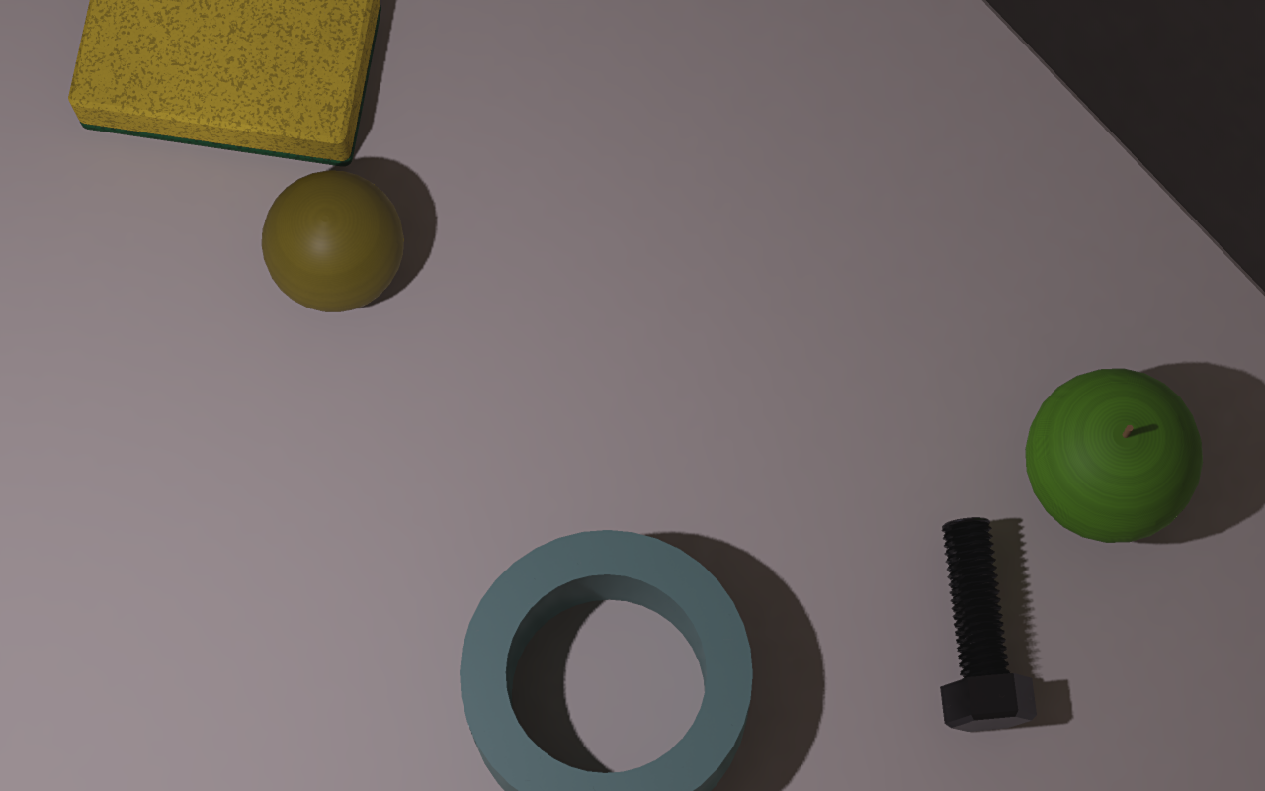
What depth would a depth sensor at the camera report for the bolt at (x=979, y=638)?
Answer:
45.8 inches
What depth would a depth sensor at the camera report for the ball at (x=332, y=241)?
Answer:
46.3 inches
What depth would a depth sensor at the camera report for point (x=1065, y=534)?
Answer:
47.2 inches
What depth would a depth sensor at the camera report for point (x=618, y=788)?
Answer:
44.3 inches
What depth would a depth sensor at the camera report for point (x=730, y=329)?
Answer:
48.2 inches
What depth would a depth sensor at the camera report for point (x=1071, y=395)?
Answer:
45.7 inches
